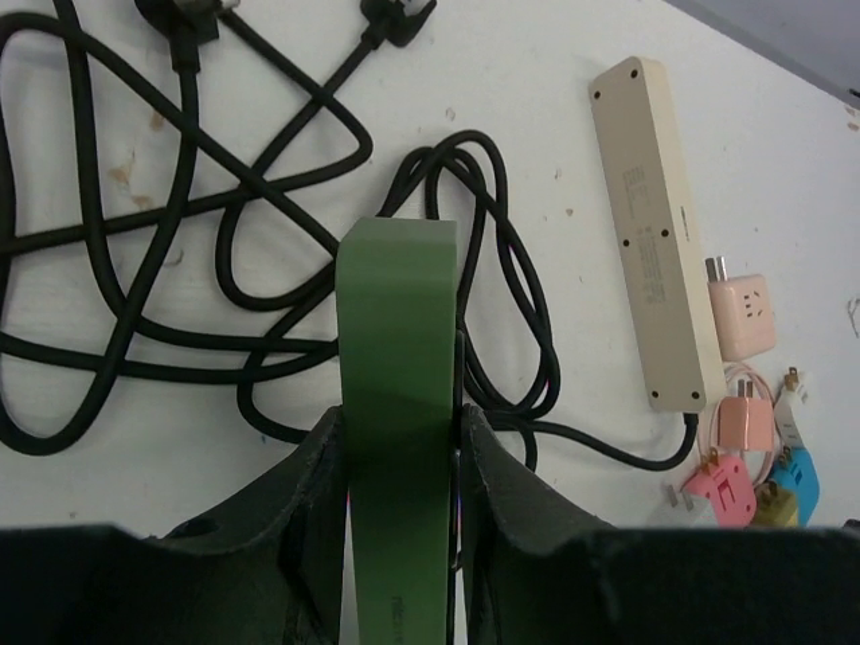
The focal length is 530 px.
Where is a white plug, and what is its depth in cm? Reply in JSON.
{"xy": [793, 409], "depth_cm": 46.6}
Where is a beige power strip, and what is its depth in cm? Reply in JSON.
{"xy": [632, 100], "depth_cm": 35.9}
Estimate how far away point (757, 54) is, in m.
0.528
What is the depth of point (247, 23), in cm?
26.0
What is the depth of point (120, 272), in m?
0.221
